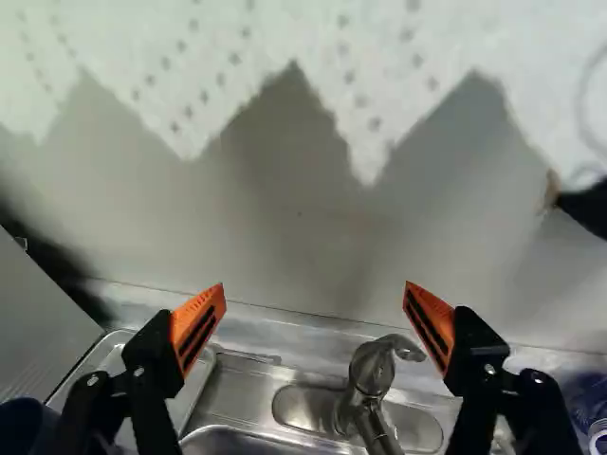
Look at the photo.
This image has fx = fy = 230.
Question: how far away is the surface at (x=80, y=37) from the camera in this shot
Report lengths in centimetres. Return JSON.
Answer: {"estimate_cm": 18.8}

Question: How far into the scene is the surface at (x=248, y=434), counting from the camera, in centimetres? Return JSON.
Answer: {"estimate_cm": 33.9}

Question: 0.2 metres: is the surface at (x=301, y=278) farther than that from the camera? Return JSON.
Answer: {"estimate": true}

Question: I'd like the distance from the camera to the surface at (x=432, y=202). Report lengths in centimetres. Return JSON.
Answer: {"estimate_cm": 22.8}

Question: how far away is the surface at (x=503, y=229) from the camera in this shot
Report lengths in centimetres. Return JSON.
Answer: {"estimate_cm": 23.4}

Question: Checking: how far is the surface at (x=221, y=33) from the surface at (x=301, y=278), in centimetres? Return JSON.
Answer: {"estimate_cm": 27.8}

